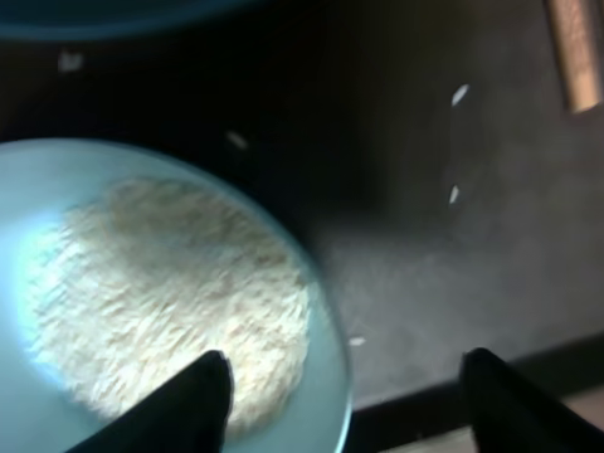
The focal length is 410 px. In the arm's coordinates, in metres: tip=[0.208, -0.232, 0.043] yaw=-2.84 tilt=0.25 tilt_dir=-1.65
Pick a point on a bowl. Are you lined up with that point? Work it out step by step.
Bowl: pixel (0, 398)
Spot straight below the gripper: (328, 303)
Error right in the picture ≈ -0.100 m
Error up in the picture ≈ -0.024 m
Picture right, in the arm's axes = (cos(yaw), sin(yaw)) = (cos(-2.84), sin(-2.84)) = (-0.955, -0.297)
Picture up, in the arm's axes = (-sin(yaw), cos(yaw)) = (0.297, -0.955)
Move = error right · picture right + error up · picture up = -0.100 · (-0.955, -0.297) + (-0.024) · (0.297, -0.955) = (0.088, 0.053) m
Goal = tip + move = (0.208, -0.232) + (0.088, 0.053) = (0.296, -0.179) m
Distance to move = √(0.088² + 0.053²) = 0.103 m
Lined up (within 0.02 m)? 0.103 ≥ 0.02, so no
